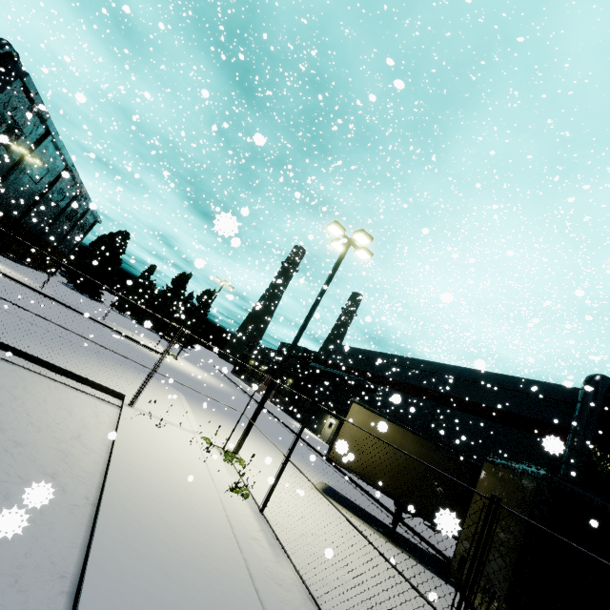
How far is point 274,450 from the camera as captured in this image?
53.6ft

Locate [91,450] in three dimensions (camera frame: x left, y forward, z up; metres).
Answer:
(4.44, 6.36, -3.03)

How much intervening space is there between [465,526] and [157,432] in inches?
329

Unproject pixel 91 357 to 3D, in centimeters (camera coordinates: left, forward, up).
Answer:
(925, 1325, -230)

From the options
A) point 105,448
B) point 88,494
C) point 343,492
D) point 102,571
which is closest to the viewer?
point 102,571

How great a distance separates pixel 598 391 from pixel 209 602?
2085 centimetres

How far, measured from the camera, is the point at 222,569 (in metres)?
4.72

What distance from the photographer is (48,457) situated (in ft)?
17.6

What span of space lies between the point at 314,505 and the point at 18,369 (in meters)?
10.2

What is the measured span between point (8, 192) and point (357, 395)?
1866 inches

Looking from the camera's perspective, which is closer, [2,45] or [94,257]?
[2,45]

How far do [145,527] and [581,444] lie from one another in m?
20.1

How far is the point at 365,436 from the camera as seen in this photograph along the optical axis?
520 inches

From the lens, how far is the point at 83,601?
313 centimetres

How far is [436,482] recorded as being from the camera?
1184cm

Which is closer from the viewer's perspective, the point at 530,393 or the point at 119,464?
the point at 119,464

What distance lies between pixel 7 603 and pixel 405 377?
29.0m

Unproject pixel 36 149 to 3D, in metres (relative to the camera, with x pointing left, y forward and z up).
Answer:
(31.09, 35.34, 18.06)

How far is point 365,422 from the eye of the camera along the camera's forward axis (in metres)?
13.4

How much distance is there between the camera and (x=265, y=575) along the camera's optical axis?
511 centimetres

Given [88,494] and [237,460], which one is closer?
[88,494]

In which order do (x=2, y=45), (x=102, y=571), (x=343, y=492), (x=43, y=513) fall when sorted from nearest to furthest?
1. (x=102, y=571)
2. (x=43, y=513)
3. (x=343, y=492)
4. (x=2, y=45)

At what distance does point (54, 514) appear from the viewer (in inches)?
167
